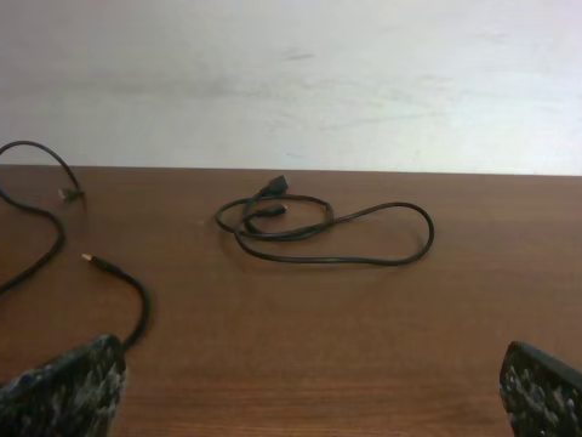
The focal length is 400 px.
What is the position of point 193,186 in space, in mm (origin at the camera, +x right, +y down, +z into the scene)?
(-141, -47, 587)

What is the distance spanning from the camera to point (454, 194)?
54.8cm

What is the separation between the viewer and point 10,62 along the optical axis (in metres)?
0.588

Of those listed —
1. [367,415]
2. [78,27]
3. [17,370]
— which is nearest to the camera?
[367,415]

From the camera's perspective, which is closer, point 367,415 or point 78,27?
point 367,415

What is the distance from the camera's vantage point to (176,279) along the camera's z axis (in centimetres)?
40.2

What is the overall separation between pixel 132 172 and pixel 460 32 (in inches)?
20.53

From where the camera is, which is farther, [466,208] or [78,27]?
[78,27]

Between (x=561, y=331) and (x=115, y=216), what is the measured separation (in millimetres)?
506

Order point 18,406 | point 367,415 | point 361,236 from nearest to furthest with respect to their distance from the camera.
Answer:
point 18,406 < point 367,415 < point 361,236

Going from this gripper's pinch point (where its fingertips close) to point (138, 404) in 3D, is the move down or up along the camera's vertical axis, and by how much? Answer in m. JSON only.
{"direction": "down", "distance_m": 0.096}

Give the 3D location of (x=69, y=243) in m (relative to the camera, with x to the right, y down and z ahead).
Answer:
(-0.249, 0.028, 0.463)

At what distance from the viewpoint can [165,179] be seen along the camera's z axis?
0.610m

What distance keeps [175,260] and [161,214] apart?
0.109 meters

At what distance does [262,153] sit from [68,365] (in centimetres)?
56.2

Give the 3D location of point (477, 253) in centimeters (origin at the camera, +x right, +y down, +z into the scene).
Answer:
(20.9, 3.9, 42.6)

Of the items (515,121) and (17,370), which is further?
(515,121)

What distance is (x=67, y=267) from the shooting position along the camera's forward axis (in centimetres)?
42.3

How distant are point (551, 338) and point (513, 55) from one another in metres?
0.396

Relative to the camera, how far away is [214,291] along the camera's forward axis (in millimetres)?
383

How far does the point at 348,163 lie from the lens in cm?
62.0

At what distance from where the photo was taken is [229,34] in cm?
54.3

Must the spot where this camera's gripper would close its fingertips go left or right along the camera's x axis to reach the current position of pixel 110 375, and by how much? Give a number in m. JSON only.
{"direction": "left", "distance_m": 0.047}

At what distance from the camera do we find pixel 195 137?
0.620 meters

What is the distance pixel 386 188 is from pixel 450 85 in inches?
6.83

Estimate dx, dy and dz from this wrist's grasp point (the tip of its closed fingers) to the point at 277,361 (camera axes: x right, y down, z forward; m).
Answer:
(-0.017, 0.077, 0.214)

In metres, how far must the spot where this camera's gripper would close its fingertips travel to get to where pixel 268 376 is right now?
0.219
